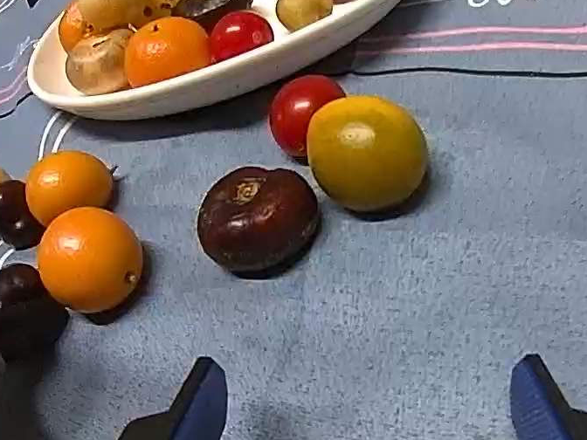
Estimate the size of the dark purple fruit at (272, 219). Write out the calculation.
True size ≈ 4.1 cm
Edges: (197, 219), (319, 219)
Apparent size = 319 - 197 = 122 px
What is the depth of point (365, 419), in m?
0.135
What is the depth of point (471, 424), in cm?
12.9
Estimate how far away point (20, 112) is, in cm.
28.1
